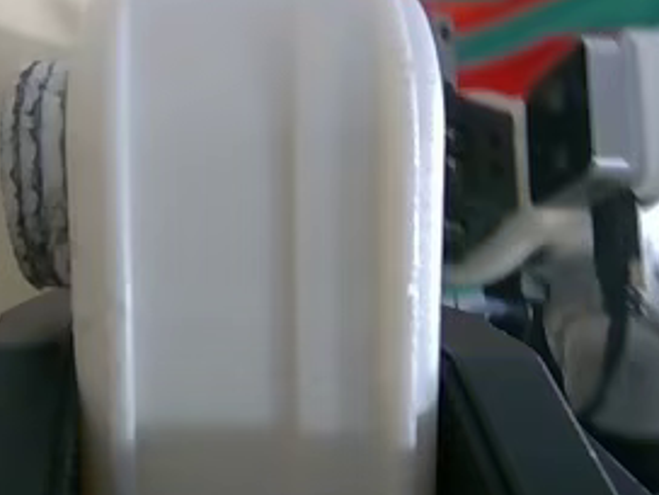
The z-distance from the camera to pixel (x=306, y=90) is 6.9 centimetres.
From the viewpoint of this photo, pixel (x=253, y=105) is 6.8 centimetres away.
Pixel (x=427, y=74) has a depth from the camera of 7.2 centimetres.
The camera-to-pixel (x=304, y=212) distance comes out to 6.8 centimetres.
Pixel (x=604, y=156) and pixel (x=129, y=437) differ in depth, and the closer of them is pixel (x=129, y=437).
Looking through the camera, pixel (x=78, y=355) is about 6.8 centimetres away.
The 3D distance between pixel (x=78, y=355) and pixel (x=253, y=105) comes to 2.2 centimetres.
